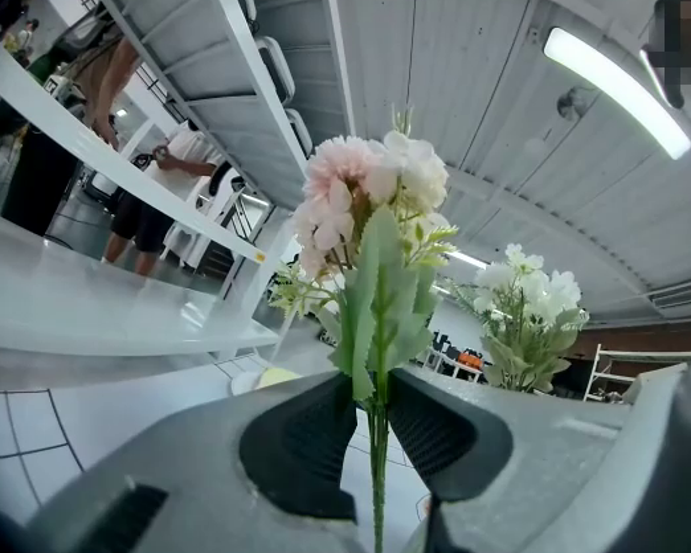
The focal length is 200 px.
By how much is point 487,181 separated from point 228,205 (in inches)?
102.27

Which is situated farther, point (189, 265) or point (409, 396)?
point (189, 265)

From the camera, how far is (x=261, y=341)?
1.123 meters

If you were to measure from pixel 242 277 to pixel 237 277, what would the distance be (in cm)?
4.7

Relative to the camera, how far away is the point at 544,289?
175mm

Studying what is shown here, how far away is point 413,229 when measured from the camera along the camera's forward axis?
0.097m

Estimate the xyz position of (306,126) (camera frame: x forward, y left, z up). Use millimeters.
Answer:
(1107, 275, 960)

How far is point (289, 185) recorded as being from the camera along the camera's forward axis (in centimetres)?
104.5

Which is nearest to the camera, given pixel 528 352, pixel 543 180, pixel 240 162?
pixel 528 352

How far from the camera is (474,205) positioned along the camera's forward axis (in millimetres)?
2307

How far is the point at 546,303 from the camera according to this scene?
0.555 feet

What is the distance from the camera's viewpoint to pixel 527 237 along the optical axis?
2.201m

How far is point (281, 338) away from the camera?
1.326 m

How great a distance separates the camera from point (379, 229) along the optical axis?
83 mm

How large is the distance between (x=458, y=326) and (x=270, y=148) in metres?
5.264

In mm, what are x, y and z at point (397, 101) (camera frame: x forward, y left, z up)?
(1543, -466, 1746)

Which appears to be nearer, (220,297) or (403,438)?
(403,438)

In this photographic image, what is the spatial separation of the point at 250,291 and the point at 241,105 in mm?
1283

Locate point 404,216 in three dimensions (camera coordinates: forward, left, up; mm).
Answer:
(95, -29, 31)

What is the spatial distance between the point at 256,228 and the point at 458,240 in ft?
10.652

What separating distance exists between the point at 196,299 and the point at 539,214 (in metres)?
3.367

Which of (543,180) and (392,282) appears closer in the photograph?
(392,282)

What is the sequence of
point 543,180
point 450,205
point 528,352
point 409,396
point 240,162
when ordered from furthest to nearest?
point 450,205, point 543,180, point 240,162, point 528,352, point 409,396
